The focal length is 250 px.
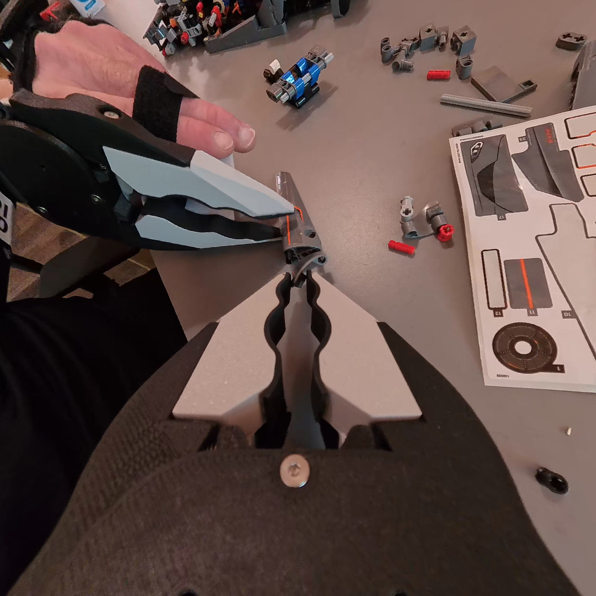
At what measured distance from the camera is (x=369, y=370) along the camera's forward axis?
0.248 feet

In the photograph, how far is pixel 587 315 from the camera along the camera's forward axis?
0.11 metres

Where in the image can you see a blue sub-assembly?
[296, 80]

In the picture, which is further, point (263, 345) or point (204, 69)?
point (204, 69)

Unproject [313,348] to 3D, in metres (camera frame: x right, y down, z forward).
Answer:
(0.010, 0.031, 0.154)

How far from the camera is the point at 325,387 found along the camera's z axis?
71 mm

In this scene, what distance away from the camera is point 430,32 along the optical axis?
19.3 centimetres

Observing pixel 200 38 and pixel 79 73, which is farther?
pixel 200 38

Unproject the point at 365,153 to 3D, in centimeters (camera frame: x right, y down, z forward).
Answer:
(5.0, -10.9, 18.8)

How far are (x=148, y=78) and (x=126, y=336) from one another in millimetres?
294

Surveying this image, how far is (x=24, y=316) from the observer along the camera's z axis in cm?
28.5

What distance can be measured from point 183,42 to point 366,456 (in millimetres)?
464

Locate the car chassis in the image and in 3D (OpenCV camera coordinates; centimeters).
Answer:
(219,22), at (-8.8, -30.8, 28.0)

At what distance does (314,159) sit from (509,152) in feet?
0.41

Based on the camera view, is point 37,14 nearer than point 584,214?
No

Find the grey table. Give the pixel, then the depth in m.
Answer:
(371, 161), 0.184 m

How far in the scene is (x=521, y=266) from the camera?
0.13m

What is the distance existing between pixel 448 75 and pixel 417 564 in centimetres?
26.6

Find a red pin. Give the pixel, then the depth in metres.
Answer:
(401, 247), 0.152 metres

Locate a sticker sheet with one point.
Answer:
(532, 258)

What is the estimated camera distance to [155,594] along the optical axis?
3.6 centimetres

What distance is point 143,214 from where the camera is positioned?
0.16 m

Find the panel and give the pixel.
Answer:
(298, 225)
